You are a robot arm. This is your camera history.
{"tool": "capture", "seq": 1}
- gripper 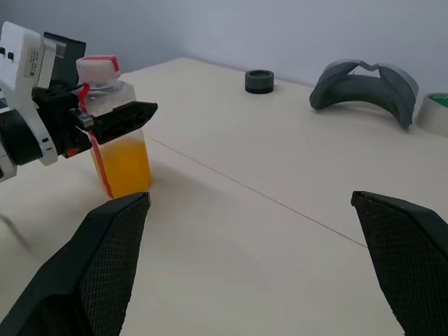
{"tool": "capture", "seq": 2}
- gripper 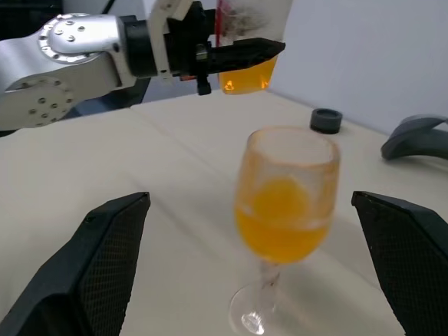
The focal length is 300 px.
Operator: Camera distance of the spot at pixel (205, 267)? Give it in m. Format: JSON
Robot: {"answer_m": 0.324}
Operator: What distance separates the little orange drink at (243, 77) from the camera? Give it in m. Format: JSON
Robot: {"answer_m": 0.282}
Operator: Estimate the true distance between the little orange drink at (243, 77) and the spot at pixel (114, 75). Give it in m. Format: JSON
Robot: {"answer_m": 0.118}
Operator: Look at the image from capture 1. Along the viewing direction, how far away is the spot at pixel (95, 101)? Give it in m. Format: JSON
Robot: {"answer_m": 0.282}
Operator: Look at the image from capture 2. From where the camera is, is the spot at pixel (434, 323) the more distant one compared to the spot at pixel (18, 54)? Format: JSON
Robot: {"answer": false}
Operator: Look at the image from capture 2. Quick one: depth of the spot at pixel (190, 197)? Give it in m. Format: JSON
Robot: {"answer_m": 0.432}
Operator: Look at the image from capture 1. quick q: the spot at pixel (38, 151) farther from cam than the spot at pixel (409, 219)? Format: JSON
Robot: {"answer": true}
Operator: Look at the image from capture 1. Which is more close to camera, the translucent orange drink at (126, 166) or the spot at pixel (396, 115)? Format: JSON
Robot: {"answer": "translucent orange drink at (126, 166)"}
